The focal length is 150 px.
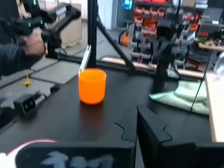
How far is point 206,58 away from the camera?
2.738 m

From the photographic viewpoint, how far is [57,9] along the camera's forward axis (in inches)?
31.64

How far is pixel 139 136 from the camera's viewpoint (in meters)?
0.086

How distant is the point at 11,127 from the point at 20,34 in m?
0.323

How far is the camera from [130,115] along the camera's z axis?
8.3 cm

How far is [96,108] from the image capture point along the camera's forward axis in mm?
475

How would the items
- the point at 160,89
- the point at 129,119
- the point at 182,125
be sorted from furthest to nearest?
1. the point at 160,89
2. the point at 182,125
3. the point at 129,119

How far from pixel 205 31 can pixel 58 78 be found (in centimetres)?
258.1

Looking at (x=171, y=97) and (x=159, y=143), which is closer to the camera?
(x=159, y=143)

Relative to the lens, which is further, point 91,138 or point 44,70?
point 44,70

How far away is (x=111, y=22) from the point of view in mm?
4877

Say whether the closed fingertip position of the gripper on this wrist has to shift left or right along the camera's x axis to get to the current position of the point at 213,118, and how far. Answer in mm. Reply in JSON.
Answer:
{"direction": "right", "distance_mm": 147}

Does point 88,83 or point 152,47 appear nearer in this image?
point 88,83

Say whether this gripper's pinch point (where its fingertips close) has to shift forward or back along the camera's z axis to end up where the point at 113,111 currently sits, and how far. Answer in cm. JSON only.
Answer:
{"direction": "forward", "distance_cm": 36.0}

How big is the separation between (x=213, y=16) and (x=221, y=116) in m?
4.161

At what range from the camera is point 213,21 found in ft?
11.176

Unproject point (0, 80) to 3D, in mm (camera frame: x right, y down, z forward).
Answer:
(-1702, -46, 2405)

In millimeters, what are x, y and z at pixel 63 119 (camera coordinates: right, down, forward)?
(-133, 97, 423)

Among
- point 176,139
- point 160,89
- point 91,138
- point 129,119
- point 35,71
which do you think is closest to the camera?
point 176,139

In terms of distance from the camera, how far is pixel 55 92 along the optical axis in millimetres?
550

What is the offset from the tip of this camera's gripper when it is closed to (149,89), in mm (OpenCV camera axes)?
(138, 3, 504)

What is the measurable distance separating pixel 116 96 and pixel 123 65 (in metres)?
0.290

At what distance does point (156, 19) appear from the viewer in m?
2.218

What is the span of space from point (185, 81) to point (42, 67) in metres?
2.849

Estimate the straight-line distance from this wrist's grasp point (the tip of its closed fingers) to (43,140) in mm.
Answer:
323

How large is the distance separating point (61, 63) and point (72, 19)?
2486 mm

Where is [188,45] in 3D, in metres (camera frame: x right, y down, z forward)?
(1.122, -0.558, 2.140)
